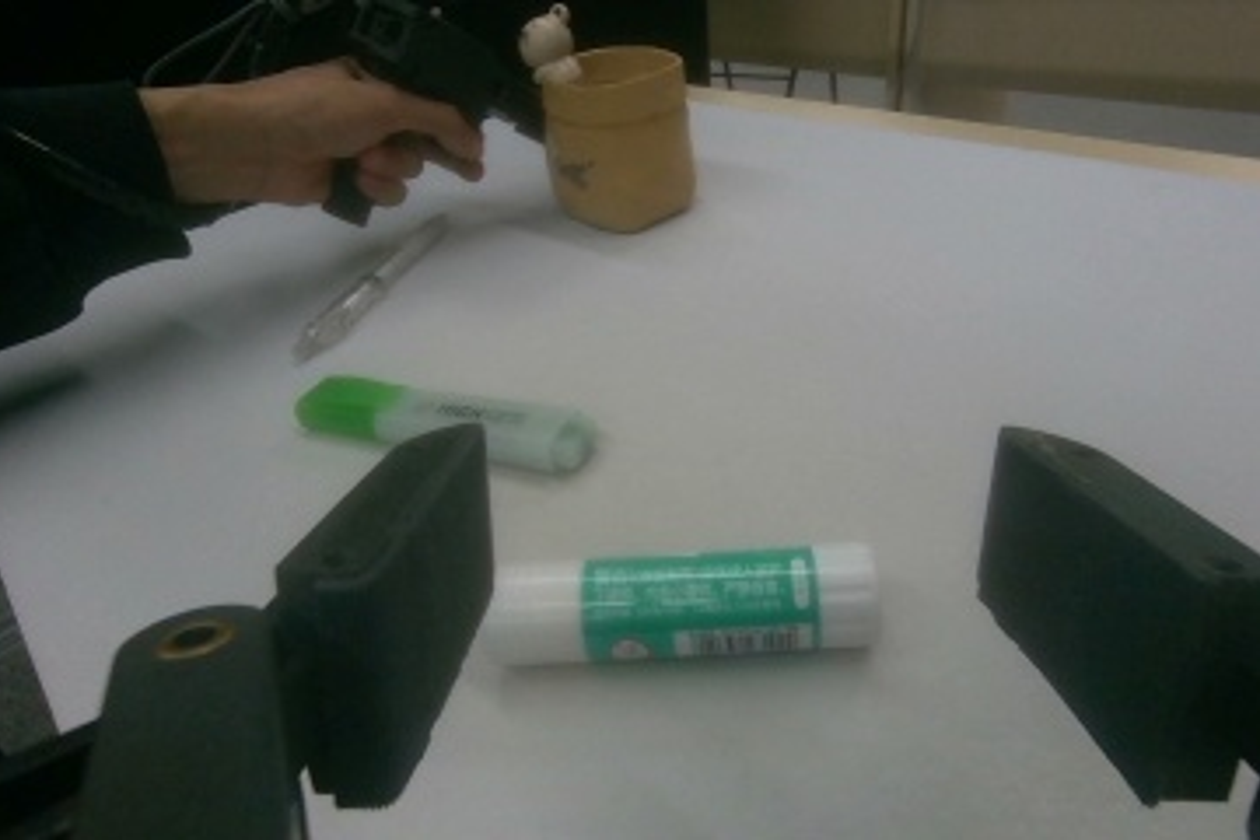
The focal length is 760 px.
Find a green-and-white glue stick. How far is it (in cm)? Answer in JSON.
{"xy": [687, 596], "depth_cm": 18.3}
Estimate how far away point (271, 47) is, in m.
0.380
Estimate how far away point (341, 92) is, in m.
0.353
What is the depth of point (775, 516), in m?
0.235
